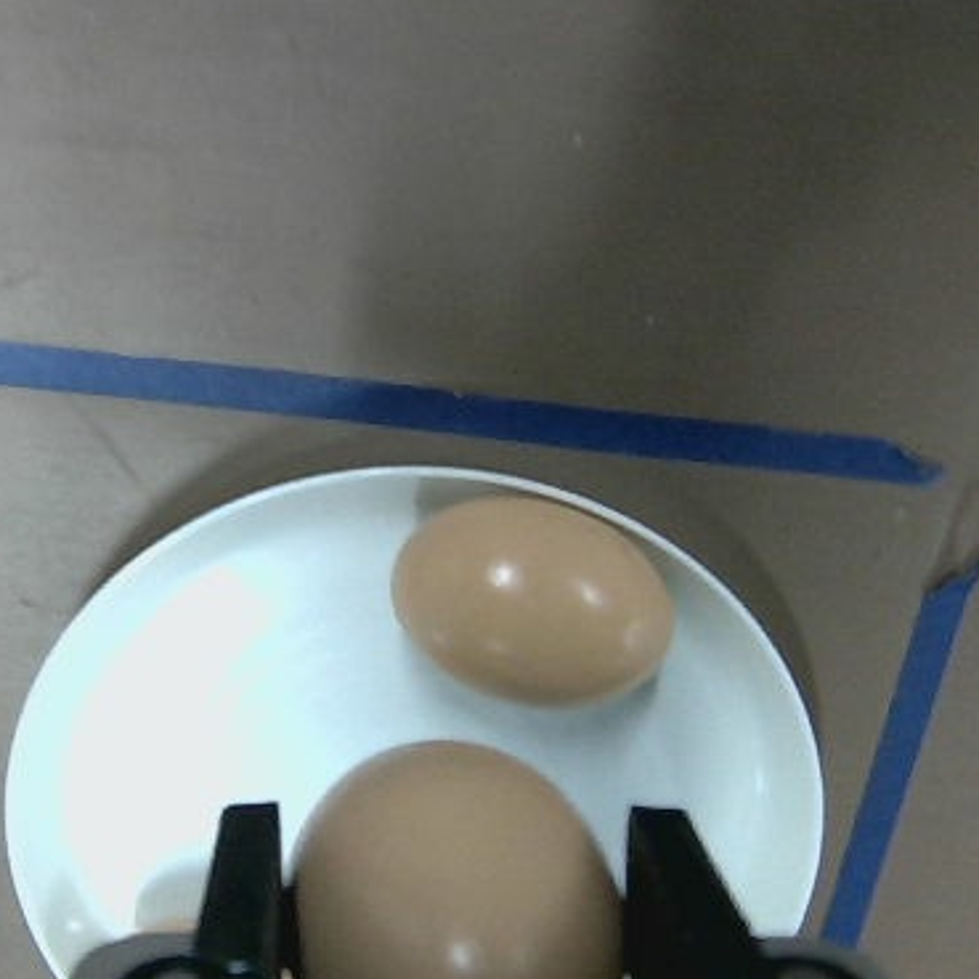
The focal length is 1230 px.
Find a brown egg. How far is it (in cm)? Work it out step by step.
Pixel: (457, 919)
Edges: (295, 928), (619, 928)
Size in pixels = 619 − 295 = 324 px
Real size ≈ 3.7 cm
Distance = focal length × real size ÷ size in pixels = 1230 × 3.7 ÷ 324 = 14.0 cm
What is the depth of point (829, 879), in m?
0.293
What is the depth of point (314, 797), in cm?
28.7
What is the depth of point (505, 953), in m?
0.133
